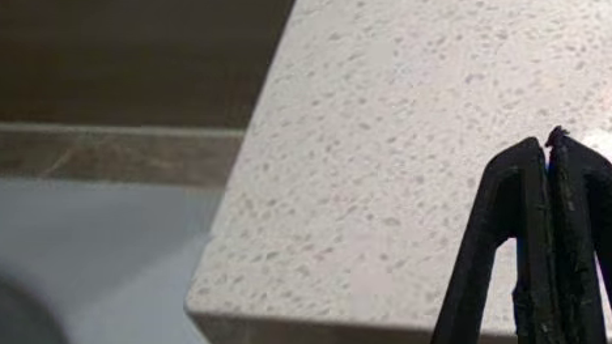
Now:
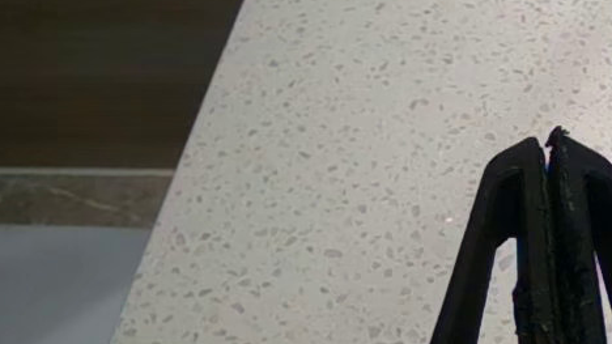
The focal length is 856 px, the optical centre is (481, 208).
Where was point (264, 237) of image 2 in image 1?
[327, 204]
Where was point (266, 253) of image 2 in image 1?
[328, 219]
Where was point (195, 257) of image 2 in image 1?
[262, 221]
